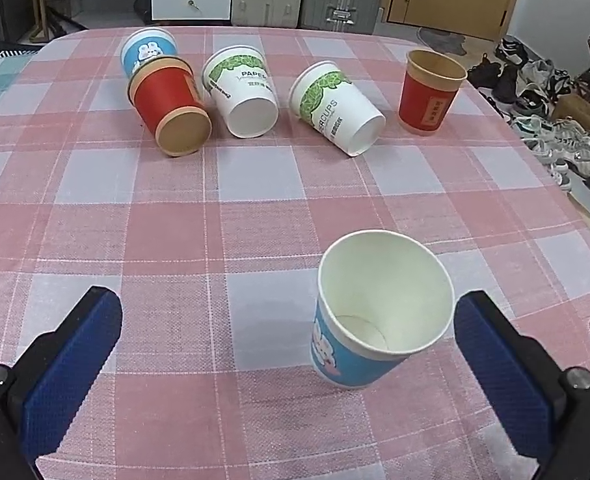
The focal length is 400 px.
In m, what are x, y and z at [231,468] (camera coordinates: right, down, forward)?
(-0.035, 0.134, 0.203)

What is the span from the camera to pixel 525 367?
3.07 inches

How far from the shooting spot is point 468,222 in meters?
0.362

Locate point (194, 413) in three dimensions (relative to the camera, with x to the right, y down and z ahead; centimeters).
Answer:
(-5.9, 10.7, 22.1)

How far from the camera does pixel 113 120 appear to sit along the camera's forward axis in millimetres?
391

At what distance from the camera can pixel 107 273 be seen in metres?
0.273

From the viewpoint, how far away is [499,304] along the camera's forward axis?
302 mm

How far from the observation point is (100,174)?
1.103ft

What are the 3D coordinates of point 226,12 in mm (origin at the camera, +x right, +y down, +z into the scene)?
(-296, -970, 1501)

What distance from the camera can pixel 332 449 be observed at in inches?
8.59

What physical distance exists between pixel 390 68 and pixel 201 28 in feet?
1.047

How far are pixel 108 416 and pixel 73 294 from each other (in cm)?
9.5

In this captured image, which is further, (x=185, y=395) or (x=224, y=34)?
(x=224, y=34)

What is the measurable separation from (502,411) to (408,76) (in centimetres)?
40.2

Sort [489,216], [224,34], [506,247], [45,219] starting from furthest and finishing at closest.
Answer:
[224,34], [489,216], [506,247], [45,219]

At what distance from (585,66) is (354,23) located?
1.452 metres

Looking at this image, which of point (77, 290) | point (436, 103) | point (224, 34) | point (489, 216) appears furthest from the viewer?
point (224, 34)

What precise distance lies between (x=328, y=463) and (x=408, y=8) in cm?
247.3

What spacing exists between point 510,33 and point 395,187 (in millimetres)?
2738

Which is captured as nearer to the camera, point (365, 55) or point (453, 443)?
point (453, 443)

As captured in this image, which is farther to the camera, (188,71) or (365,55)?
(365,55)

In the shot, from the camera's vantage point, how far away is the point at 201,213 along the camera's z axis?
32.4 centimetres

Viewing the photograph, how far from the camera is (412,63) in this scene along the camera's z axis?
0.392 meters
